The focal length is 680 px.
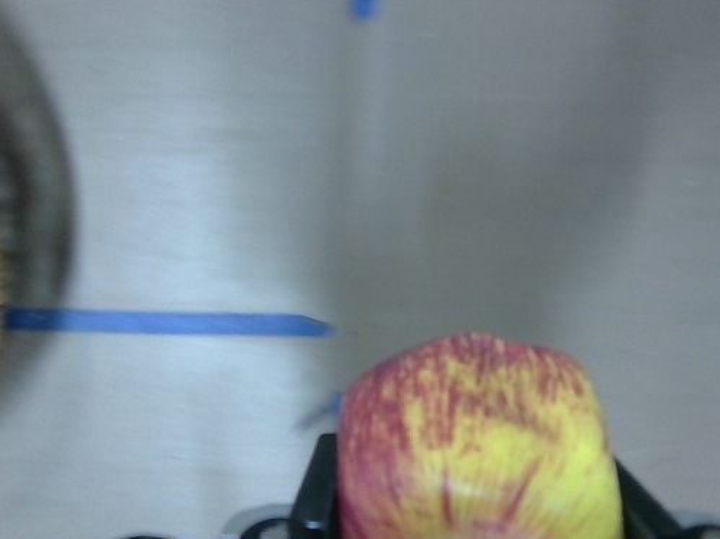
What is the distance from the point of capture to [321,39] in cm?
25.1

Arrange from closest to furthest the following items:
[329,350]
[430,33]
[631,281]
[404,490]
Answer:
[404,490] → [430,33] → [631,281] → [329,350]

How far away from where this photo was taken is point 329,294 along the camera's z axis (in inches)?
11.13

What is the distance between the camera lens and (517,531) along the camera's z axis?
0.116m

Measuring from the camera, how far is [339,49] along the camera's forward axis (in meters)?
0.252

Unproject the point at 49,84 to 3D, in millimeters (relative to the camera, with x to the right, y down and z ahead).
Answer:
(-119, -71, 265)

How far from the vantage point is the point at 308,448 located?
0.306 metres

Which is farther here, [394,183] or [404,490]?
[394,183]

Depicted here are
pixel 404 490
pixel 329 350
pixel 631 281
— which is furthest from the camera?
pixel 329 350

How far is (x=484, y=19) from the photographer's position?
24.4cm

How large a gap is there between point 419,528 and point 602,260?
0.181 meters

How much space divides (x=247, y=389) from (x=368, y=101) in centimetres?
13.5

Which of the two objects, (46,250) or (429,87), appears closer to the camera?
(429,87)

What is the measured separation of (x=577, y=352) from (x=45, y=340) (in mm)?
227

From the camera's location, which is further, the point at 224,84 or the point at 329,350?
the point at 329,350

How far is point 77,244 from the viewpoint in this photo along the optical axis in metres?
0.284

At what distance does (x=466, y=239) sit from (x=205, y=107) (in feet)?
0.376

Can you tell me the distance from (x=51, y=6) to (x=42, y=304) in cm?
12.0

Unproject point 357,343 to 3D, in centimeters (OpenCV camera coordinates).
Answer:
(-0.1, 3.2, 28.8)

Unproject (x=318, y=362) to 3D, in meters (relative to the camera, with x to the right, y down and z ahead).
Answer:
(-0.018, 0.040, 0.293)

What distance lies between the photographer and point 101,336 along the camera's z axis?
0.972ft

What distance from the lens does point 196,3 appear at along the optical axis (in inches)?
9.90

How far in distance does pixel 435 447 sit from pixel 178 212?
187 millimetres
